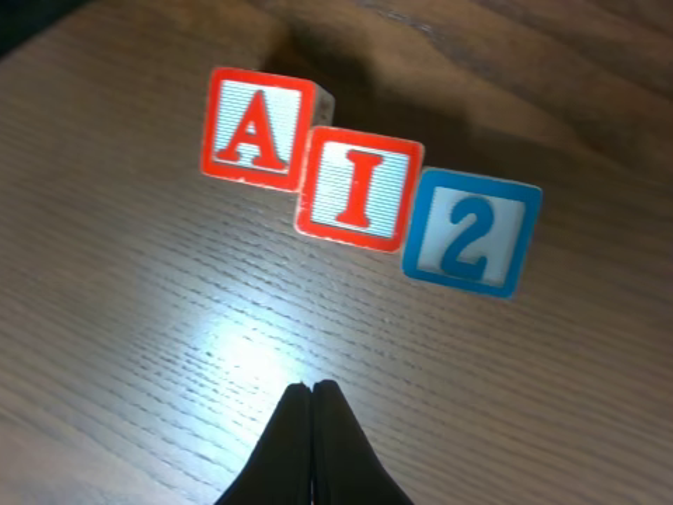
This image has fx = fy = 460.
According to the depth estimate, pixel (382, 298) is 15.8 centimetres from the camera.
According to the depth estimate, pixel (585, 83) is 13.5 centimetres from the camera.
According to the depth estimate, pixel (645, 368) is 14.8 centimetres from the camera.
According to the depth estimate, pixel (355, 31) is 14.2 centimetres from the camera.
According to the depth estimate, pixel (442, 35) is 13.8 centimetres from the camera.
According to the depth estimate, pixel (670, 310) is 14.4 centimetres from the camera.
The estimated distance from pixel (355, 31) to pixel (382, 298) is 8.7 centimetres.
